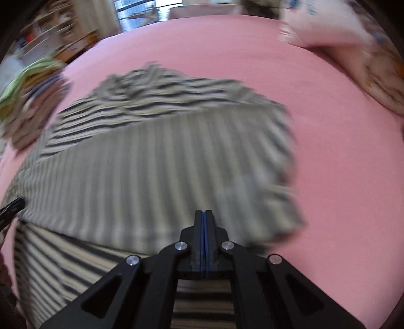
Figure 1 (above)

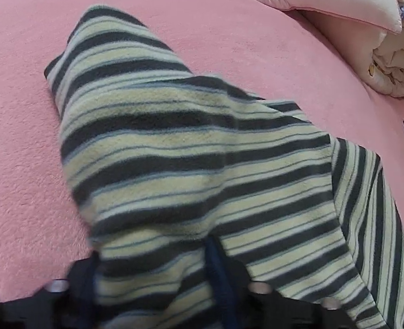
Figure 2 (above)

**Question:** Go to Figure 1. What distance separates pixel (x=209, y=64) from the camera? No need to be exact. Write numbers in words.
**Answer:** Two hundred twenty-nine millimetres

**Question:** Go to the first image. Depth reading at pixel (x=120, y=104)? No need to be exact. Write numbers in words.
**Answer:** One hundred ninety millimetres

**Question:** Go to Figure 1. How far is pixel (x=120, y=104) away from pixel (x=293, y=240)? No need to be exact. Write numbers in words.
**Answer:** Two hundred sixty-five millimetres

